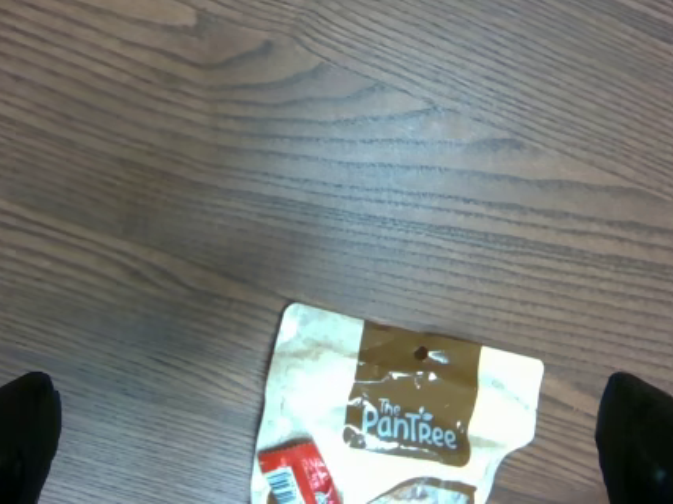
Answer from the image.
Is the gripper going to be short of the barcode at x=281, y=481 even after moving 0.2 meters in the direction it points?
no
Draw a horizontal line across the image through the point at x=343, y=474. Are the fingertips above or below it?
above
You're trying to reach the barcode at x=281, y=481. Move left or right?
left
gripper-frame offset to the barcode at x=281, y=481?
left by 0.020 meters, down by 0.165 meters, forward by 0.107 meters
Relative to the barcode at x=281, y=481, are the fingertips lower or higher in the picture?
higher
